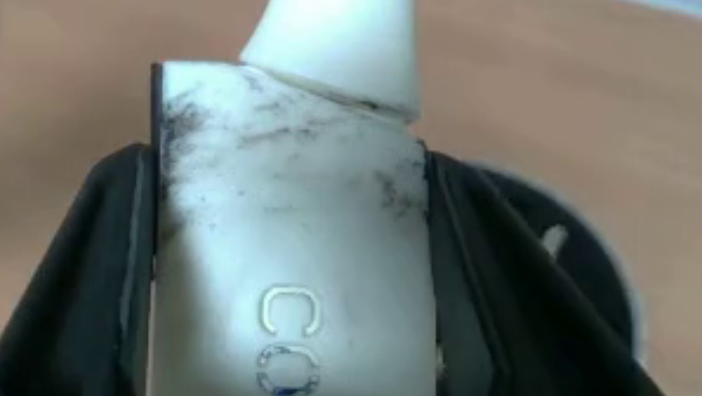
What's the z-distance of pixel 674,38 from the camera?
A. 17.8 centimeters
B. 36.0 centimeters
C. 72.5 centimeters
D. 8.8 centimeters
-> C.
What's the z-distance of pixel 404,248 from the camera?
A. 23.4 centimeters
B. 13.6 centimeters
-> B.
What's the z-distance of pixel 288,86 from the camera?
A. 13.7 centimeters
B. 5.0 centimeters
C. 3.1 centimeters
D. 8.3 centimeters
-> A.
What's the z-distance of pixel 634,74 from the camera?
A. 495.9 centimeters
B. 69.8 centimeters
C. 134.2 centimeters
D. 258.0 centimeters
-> B.
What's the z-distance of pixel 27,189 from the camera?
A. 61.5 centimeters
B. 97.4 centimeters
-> A.
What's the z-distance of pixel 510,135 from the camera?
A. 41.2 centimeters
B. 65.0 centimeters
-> B.
